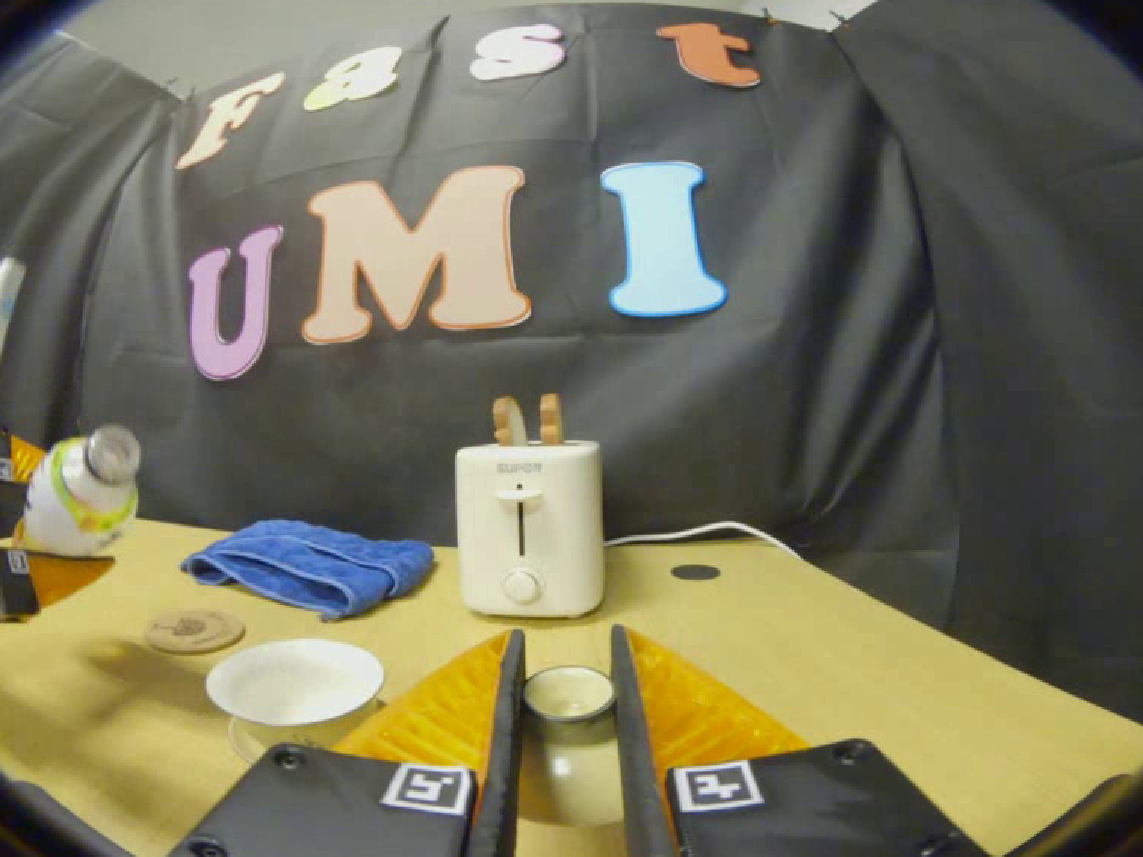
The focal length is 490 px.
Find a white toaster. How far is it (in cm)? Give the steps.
Position in the image: (528, 485)
Endpoints: (457, 533), (600, 528)
Span in the image = sqrt((600 - 457)^2 + (533 - 528)^2) = 143 px
True span ≈ 12.8 cm
Distance = focal length * true span / span in the image = 490 * 12.8 / 143 = 43.9 cm
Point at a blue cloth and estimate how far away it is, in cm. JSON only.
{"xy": [306, 566], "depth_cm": 42.9}
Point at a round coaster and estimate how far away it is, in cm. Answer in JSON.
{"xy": [191, 629], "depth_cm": 29.0}
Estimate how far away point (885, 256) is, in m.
0.559
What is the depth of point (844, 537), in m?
0.620
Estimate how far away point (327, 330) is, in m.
0.694
